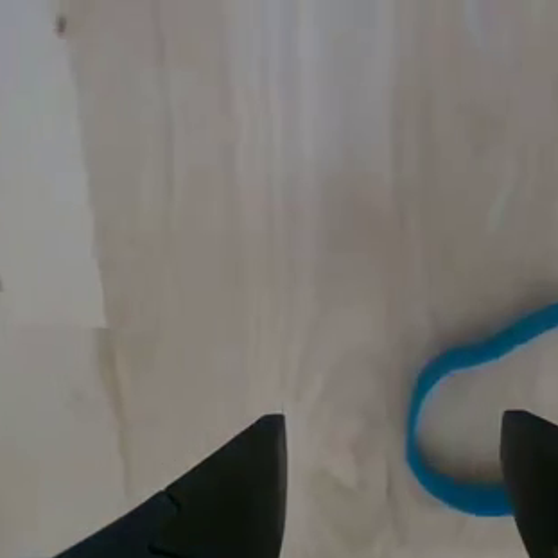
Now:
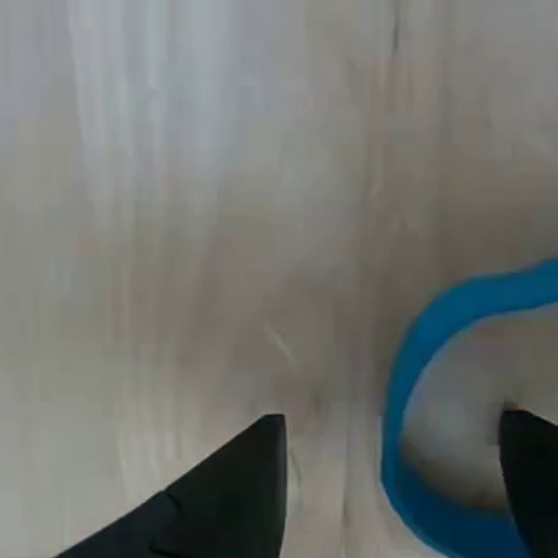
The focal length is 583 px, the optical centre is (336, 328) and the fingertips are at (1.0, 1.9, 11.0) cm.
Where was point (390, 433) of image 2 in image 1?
[409, 437]
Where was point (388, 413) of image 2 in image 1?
[407, 426]
